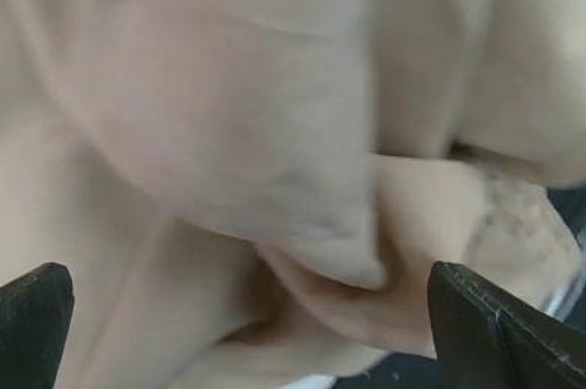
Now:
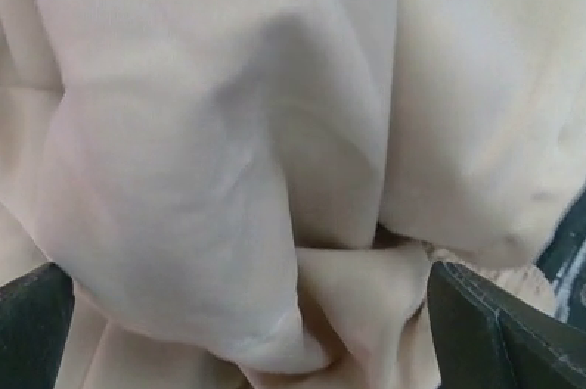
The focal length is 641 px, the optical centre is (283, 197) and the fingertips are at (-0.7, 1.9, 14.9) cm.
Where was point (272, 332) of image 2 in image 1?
[345, 227]
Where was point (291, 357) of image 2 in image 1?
[356, 264]
